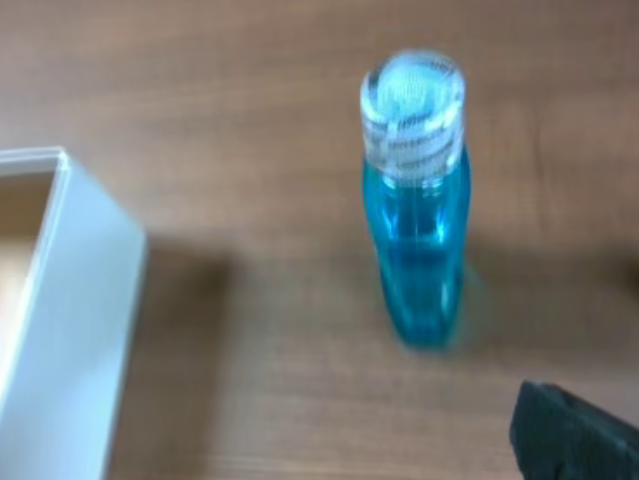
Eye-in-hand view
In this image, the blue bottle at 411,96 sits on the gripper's right.
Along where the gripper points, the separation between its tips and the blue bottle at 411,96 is 95 mm.
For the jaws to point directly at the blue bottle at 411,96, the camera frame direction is up.
